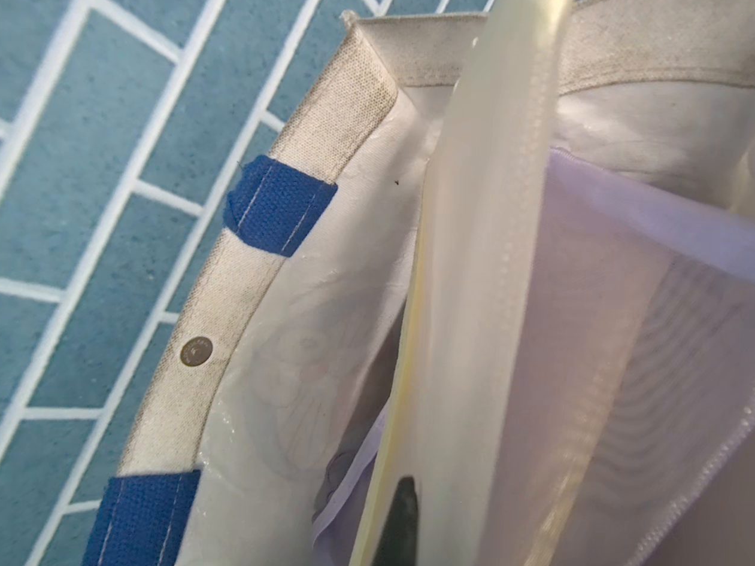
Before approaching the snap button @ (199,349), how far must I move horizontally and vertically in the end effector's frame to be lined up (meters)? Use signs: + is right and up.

-0.098, -0.029

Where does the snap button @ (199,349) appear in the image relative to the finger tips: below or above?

above

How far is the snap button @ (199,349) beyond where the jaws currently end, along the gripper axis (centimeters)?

8.0

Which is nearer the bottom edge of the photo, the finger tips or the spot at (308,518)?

the spot at (308,518)

